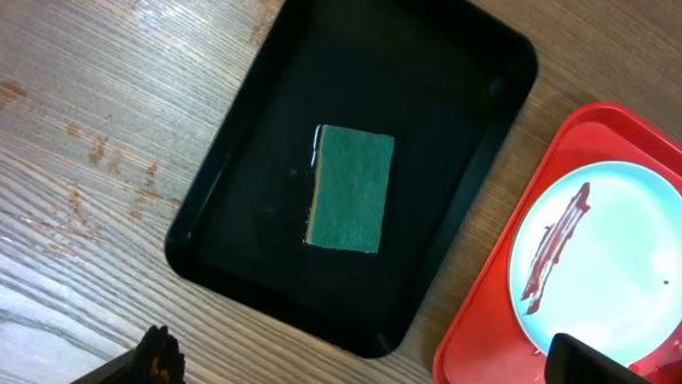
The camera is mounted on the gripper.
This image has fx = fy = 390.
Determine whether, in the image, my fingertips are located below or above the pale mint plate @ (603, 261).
below
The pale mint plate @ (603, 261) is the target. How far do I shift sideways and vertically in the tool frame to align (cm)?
21.9 centimeters right and 11.9 centimeters down
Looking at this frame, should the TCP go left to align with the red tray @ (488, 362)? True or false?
false
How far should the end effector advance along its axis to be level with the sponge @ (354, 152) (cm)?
about 20.9 centimeters
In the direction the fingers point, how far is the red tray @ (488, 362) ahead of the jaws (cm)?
about 18.8 centimeters
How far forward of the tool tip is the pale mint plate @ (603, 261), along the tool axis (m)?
about 0.233 meters
